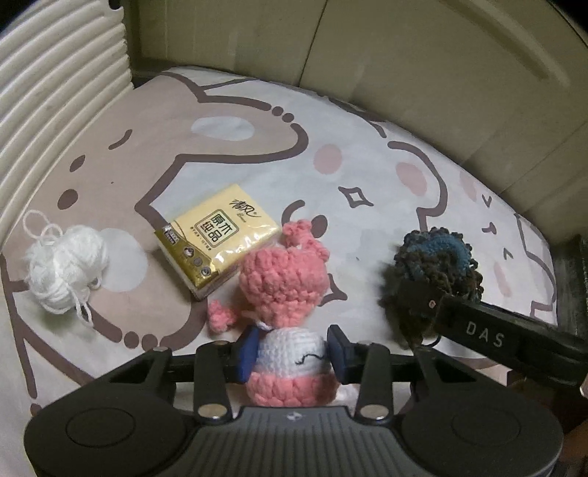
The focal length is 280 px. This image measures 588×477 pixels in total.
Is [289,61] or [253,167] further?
[289,61]

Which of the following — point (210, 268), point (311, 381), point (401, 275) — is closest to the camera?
point (311, 381)

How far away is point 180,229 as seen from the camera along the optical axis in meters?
0.17

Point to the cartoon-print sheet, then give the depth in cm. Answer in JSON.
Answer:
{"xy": [368, 146], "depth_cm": 28.6}

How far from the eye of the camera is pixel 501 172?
0.999 feet

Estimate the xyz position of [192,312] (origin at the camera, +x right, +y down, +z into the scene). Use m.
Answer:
(-0.070, 0.030, 0.179)

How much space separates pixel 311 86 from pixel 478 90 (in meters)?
0.21

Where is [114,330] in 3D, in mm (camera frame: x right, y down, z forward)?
(-125, 44, 160)

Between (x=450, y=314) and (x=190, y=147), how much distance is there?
10.03 inches

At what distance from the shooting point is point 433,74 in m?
0.23

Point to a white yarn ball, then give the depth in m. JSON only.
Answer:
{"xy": [66, 267], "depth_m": 0.125}

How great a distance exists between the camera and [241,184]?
0.752 ft

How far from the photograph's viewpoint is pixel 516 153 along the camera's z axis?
26.3 centimetres

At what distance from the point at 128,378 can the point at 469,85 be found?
393 millimetres

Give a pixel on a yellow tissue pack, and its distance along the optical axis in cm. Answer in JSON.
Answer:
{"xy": [217, 238], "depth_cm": 17.6}

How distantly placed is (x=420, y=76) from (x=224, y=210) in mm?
276

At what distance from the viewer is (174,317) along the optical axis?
0.17m

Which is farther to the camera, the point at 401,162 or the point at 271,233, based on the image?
the point at 401,162

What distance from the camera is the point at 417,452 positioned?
4.4 cm

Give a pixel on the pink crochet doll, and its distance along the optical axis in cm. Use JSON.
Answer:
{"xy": [285, 297], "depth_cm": 14.8}

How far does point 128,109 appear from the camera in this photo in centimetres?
24.3
